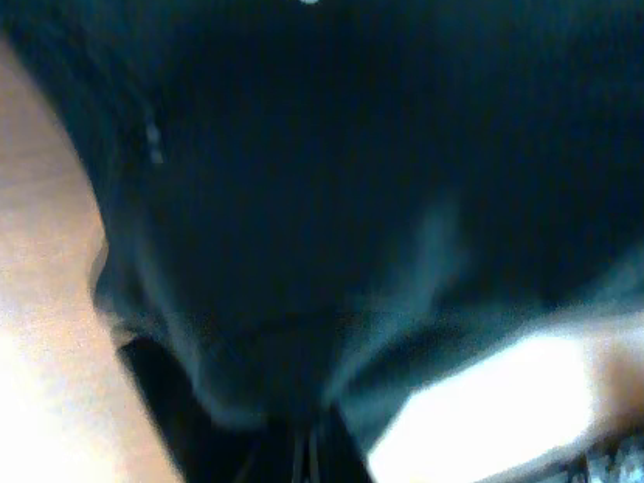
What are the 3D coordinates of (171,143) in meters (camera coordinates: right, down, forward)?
(-0.062, -0.040, 0.205)

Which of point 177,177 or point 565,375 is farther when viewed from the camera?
point 565,375

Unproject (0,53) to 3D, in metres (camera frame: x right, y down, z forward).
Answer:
(-0.133, -0.078, 0.205)

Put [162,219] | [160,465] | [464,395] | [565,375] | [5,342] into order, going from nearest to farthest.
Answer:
[162,219]
[5,342]
[160,465]
[464,395]
[565,375]

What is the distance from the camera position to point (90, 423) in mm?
291

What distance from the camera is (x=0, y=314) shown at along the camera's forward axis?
0.248 meters

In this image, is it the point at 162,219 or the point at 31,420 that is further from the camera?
the point at 31,420

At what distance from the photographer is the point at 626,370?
0.446 m

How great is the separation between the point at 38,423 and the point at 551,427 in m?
0.405

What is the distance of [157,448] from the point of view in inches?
12.37

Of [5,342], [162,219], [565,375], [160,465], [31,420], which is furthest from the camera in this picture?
[565,375]

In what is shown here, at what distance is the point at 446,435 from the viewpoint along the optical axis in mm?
403

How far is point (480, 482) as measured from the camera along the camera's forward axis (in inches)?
17.46

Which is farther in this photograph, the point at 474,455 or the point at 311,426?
the point at 474,455

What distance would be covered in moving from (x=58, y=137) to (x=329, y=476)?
0.214 meters

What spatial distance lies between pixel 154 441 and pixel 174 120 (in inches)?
8.27

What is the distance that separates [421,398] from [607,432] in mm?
230

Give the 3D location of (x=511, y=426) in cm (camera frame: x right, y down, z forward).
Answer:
(16.0, 15.6, 42.6)

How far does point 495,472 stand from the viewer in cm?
44.6

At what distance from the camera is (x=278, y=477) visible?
0.064 metres

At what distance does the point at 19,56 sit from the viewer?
0.668 feet

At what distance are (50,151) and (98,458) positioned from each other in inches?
7.52

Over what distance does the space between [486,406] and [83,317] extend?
0.308m
